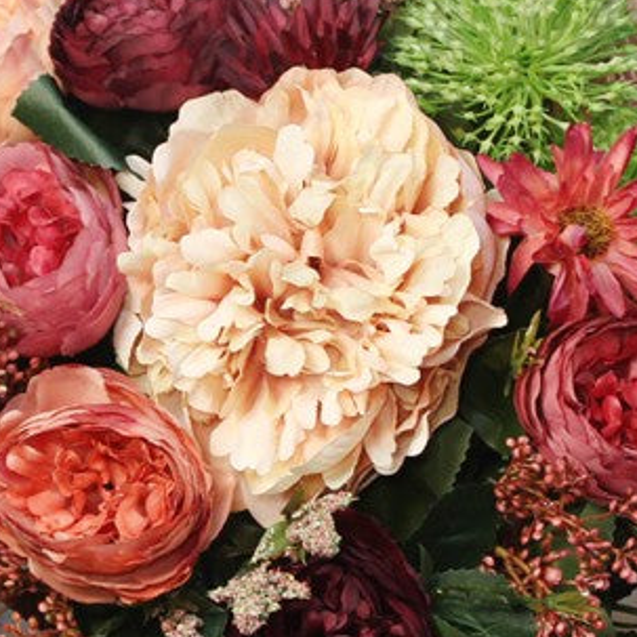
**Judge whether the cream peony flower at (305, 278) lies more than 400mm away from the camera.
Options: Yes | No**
Yes

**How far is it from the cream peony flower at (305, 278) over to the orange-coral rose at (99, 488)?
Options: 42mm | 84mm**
84mm

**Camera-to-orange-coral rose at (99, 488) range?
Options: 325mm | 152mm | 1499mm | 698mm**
698mm

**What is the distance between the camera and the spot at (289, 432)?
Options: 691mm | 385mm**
691mm

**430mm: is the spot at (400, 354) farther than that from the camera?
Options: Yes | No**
Yes

